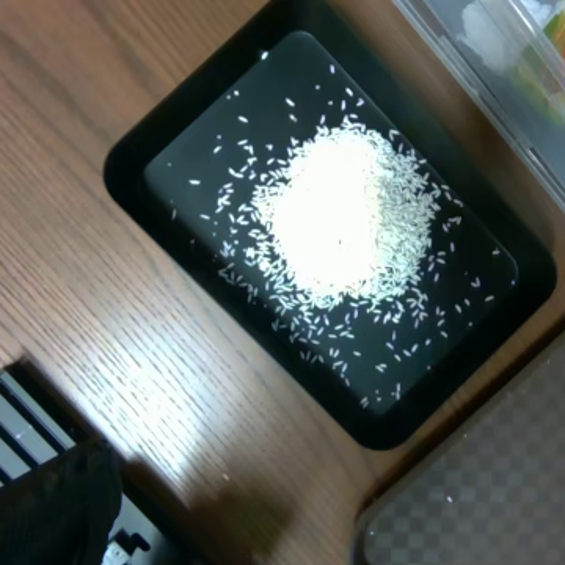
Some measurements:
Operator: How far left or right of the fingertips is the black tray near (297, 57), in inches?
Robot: 1.4 in to the left
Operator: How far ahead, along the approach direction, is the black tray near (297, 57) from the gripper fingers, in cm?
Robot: 32.7 cm
